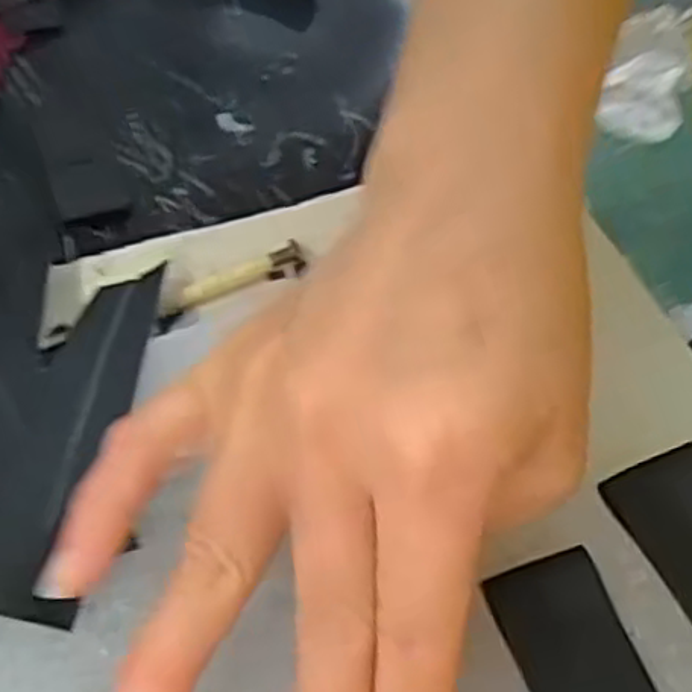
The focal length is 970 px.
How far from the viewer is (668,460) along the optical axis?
244 mm

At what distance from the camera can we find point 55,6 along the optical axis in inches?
17.04

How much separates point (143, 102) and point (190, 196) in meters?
0.059

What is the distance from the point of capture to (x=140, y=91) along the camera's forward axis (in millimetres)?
405

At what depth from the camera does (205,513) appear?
19.9 cm

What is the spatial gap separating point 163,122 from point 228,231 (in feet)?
0.303

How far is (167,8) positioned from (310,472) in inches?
12.17

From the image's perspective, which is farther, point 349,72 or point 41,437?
point 349,72

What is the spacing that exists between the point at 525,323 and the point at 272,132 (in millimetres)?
212

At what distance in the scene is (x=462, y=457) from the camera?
18.1cm

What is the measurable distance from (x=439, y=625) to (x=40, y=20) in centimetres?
34.8

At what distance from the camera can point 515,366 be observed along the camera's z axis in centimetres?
19.3

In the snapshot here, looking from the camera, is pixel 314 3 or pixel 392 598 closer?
pixel 392 598

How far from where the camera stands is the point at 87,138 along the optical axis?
1.269 ft

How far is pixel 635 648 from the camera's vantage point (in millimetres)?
219

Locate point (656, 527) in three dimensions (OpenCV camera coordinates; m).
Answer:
(0.075, 0.044, 0.237)

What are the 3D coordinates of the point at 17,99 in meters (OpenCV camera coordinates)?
(-0.139, -0.104, 0.405)

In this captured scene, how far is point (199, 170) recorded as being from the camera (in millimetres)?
376

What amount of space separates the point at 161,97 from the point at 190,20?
48 millimetres

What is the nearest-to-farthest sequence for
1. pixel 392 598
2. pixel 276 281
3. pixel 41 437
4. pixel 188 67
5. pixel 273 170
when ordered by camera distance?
pixel 392 598
pixel 41 437
pixel 276 281
pixel 273 170
pixel 188 67

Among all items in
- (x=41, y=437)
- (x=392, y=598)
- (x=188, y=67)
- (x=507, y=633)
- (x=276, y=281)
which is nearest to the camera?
(x=392, y=598)

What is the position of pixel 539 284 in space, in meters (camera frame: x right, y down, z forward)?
(0.040, -0.013, 0.202)

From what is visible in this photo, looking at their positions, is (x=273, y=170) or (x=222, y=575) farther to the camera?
(x=273, y=170)
